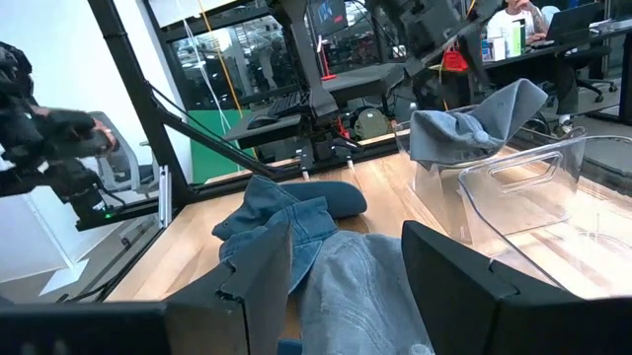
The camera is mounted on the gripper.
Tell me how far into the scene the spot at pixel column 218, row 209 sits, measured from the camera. approx. 69.7cm
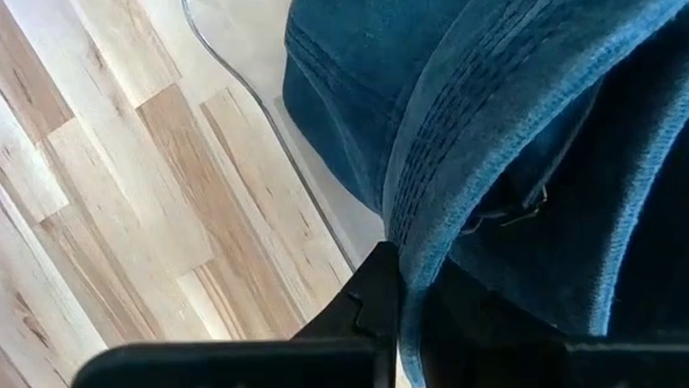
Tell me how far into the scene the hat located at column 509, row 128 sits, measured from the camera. approx. 6.9cm
